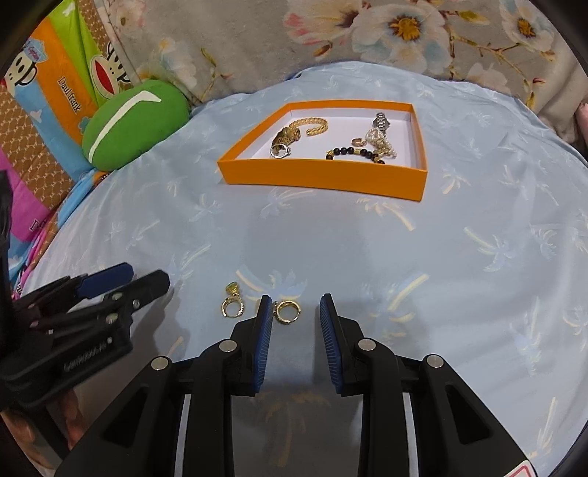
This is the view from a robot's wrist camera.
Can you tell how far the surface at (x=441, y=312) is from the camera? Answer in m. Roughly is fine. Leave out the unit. 0.11
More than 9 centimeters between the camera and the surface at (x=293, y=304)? yep
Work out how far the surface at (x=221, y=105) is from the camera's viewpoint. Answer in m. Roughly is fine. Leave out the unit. 0.46
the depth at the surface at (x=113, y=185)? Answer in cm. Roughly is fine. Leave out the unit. 38
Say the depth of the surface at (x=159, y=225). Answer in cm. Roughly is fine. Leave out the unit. 22
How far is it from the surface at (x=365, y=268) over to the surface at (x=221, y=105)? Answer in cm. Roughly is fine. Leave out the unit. 54
